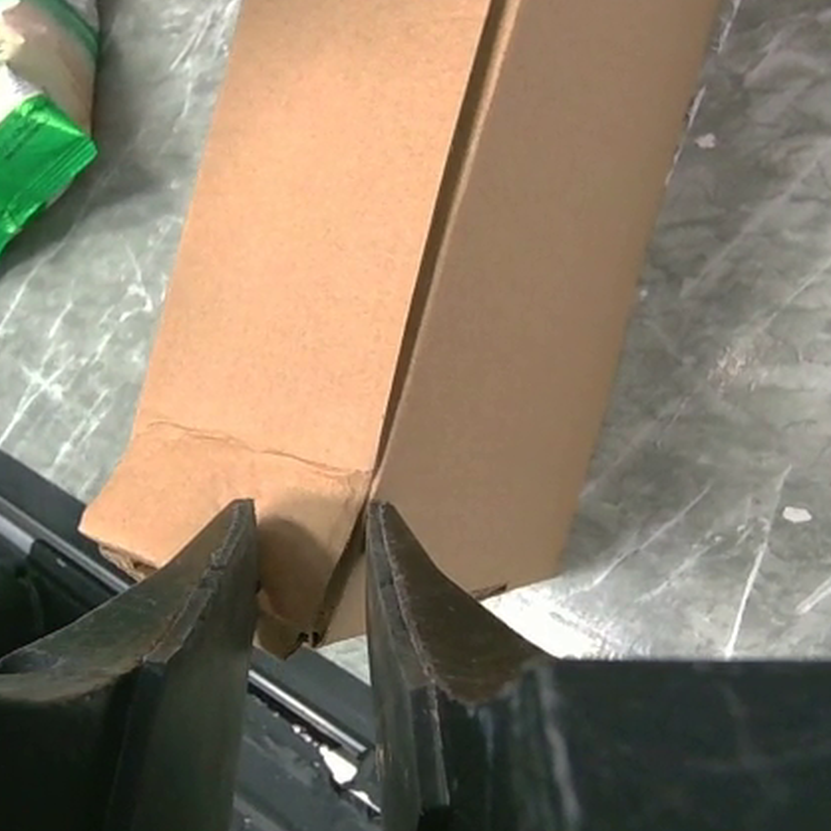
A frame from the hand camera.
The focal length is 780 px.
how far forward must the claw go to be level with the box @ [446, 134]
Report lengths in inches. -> 2.0
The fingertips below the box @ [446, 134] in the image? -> yes
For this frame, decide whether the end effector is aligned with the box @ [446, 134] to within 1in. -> no
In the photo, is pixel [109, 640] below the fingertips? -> yes
